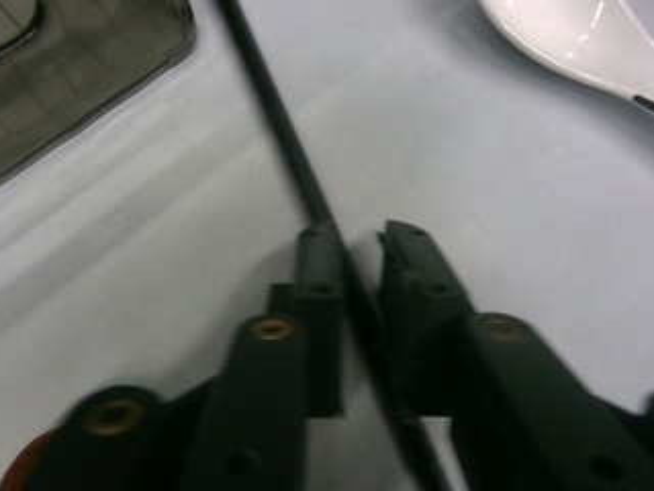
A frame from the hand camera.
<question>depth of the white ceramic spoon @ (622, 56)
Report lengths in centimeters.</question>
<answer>Roughly 12.4 centimeters.</answer>
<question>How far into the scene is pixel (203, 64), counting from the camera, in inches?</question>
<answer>Close to 5.2 inches.</answer>
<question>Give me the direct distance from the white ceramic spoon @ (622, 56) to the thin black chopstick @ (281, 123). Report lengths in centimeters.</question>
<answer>9.7 centimeters or so.</answer>
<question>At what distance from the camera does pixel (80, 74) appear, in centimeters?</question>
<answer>Looks like 12.5 centimeters.</answer>
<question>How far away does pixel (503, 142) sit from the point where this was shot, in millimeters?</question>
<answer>Around 127 millimeters.</answer>
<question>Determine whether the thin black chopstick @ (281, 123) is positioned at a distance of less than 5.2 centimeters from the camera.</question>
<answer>No.</answer>
